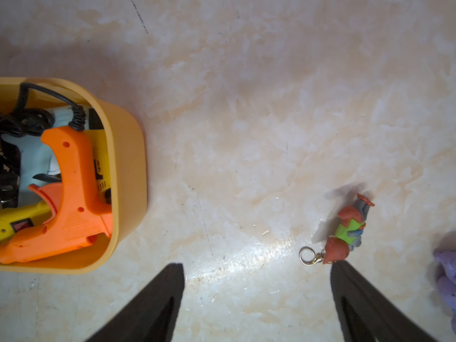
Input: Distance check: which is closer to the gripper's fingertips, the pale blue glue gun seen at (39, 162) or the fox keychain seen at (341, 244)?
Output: the fox keychain
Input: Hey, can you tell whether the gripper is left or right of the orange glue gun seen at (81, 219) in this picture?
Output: right
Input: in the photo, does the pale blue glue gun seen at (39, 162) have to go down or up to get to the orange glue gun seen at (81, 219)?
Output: down
